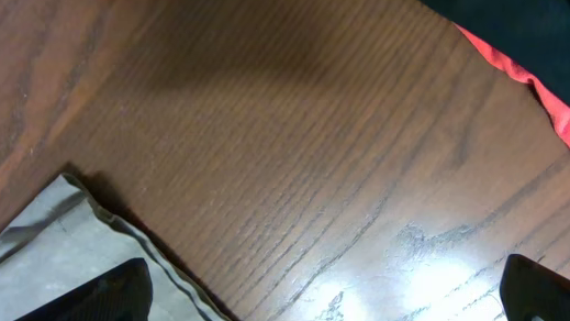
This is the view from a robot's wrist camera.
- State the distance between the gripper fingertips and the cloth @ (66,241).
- 18.4 centimetres
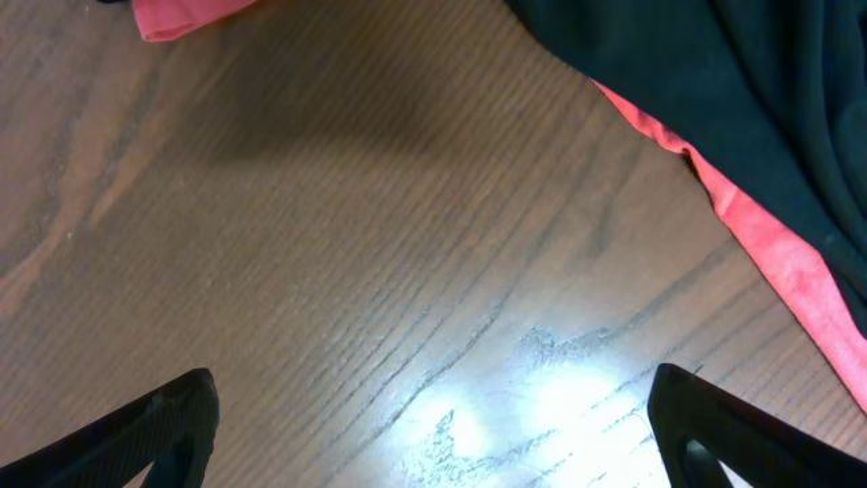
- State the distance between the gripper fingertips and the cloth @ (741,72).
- 18.8 centimetres
